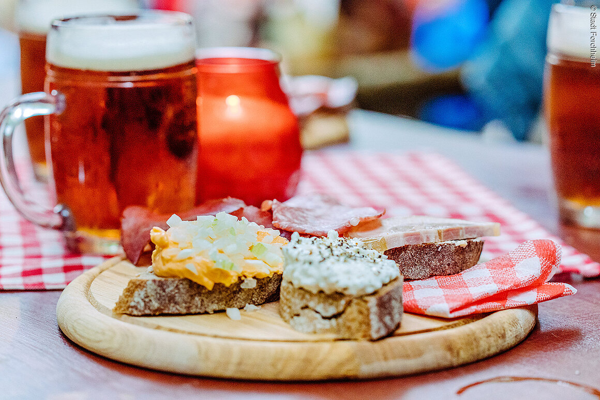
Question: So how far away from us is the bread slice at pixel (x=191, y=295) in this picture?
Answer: around 51.7 cm

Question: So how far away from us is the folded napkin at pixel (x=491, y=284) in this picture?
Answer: around 53.9 cm

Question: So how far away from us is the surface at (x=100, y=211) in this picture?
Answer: around 63.1 cm

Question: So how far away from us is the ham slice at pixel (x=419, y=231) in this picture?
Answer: around 56.3 cm

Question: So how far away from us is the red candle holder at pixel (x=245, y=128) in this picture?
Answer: around 68.1 cm

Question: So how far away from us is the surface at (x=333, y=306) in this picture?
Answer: around 49.0 cm

